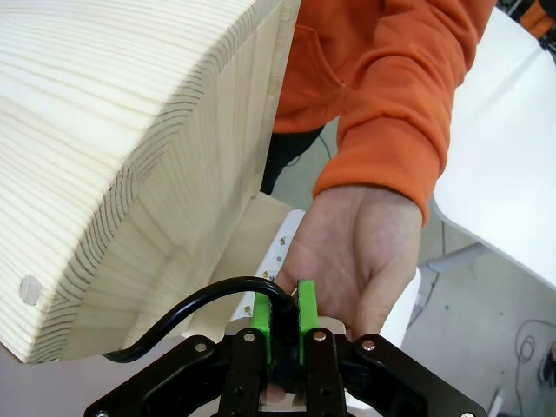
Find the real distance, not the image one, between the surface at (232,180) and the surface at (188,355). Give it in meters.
Approximately 0.161 m.
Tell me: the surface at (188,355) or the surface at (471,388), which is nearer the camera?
The surface at (188,355).
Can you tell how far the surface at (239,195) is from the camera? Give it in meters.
Approximately 0.294 m.
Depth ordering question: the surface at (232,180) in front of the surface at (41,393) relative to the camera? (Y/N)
Y.
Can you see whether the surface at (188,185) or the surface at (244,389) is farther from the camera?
The surface at (188,185).
